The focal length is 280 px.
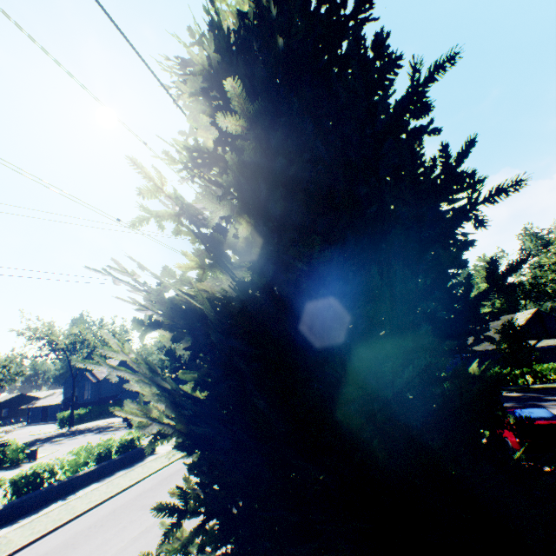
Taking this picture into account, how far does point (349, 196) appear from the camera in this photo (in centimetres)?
156

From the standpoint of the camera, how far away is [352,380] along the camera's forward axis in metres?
1.34

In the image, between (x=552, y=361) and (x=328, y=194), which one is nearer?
(x=328, y=194)

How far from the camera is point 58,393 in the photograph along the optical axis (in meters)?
63.8

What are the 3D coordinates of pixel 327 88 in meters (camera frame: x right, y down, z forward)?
(0.44, -1.72, 2.52)

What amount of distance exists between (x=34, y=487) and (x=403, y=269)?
21.9 m

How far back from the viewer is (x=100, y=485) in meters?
16.1

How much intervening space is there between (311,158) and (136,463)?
2438 centimetres

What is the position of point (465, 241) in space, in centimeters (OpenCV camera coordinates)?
(90, -17, 133)

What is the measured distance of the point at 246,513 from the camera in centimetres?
180

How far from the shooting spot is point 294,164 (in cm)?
173

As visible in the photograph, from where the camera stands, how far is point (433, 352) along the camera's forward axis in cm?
201

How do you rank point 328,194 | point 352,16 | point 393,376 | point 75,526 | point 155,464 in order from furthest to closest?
point 155,464
point 75,526
point 352,16
point 328,194
point 393,376

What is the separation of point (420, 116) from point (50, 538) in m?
18.0

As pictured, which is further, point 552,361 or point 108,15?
point 552,361

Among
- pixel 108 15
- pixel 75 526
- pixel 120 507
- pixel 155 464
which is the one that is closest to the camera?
pixel 108 15

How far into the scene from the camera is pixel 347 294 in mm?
1612

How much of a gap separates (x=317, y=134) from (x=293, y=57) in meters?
0.71

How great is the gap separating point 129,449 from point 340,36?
2580 centimetres

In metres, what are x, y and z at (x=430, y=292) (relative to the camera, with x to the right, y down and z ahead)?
(0.86, 0.08, 1.56)

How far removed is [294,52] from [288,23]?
192mm

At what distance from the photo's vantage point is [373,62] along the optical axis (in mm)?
2488
